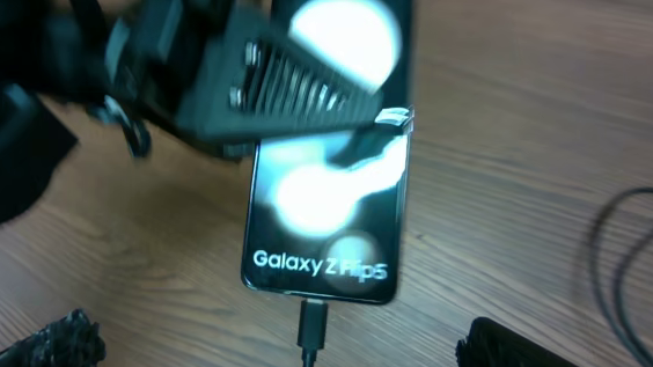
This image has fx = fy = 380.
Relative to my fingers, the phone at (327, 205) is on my right.
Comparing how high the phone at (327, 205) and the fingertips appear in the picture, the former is higher.
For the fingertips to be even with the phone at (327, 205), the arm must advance 8.1 cm.
